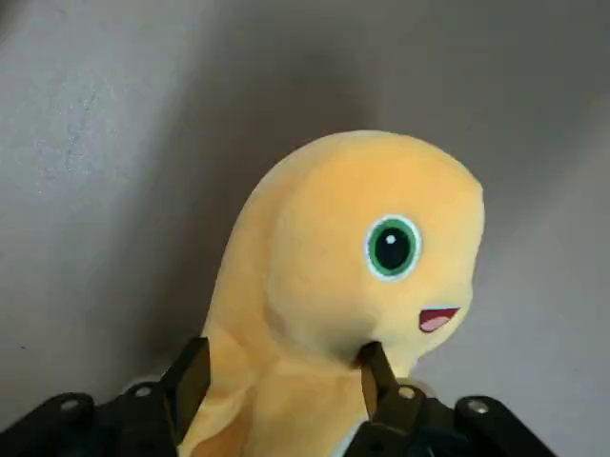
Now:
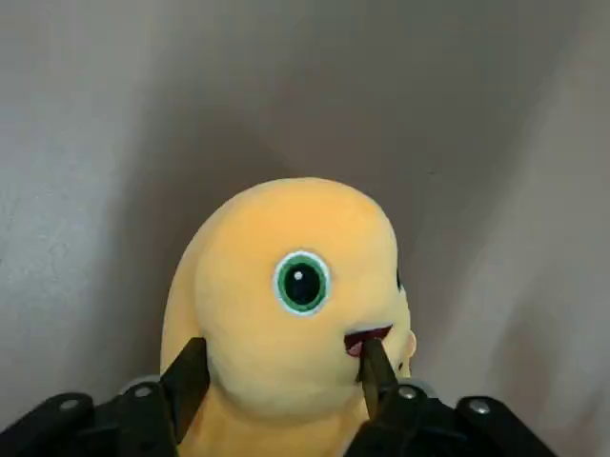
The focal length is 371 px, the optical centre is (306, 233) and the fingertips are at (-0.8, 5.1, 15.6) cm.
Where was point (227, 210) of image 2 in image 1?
[321, 152]
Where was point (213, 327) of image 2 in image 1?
[291, 272]
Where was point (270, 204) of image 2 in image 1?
[372, 158]
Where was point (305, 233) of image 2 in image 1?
[406, 198]
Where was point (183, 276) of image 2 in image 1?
[262, 208]
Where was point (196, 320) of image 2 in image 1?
[269, 259]
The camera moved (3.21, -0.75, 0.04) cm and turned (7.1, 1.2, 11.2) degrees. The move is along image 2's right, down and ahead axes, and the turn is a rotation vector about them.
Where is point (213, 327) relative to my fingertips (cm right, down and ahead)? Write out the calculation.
Same point in image 1: (291, 272)
Lens distortion: small
With the camera's turn undone = (291, 272) rotated by (-7.1, -1.2, -11.2) degrees = (295, 322)
Disparity in x = 295 - 213 = 82 px
Pixels from centre = 295 - 306 = -11 px
Depth = (focal length · move right - pixels from centre · move ahead) / disparity = (371 · 3.21 - (-11) · 0.04) / 82 = (1190.91 - (-0.44)) / 82 = 1191.35 / 82 = 14.5 cm
Right of the camera = (x - centre x) · depth / focal length = (213 - 306) · 14.5 / 371 = -3.6 cm
Down from the camera = (y - centre y) · depth / focal length = (327 - 233) · 14.5 / 371 = 3.7 cm
From the fingertips = (right, down, depth) - fingertips = (-3.6, 3.7, 14.5) - (-0.8, 5.1, 15.6) = (-2.8, -1.4, -1.1) cm
If I closed now, would that point be between the fingertips? maybe
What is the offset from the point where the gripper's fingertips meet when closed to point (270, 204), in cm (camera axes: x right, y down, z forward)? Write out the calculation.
Same point in image 1: (372, 158)
Lens distortion: small
With the camera's turn undone = (372, 158) rotated by (-7.1, -1.2, -11.2) degrees = (352, 194)
Disparity in x = 352 - 270 = 82 px
Pixels from centre = 352 - 306 = 46 px
Depth = (focal length · move right - pixels from centre · move ahead) / disparity = (371 · 3.21 - 46 · 0.04) / 82 = (1190.91 - 1.84) / 82 = 1189.07 / 82 = 14.5 cm
Right of the camera = (x - centre x) · depth / focal length = (270 - 306) · 14.5 / 371 = -1.4 cm
Down from the camera = (y - centre y) · depth / focal length = (204 - 233) · 14.5 / 371 = -1.1 cm
From the fingertips = (right, down, depth) - fingertips = (-1.4, -1.1, 14.5) - (-0.8, 5.1, 15.6) = (-0.6, -6.2, -1.1) cm
If I closed now, would that point be between the fingertips? no
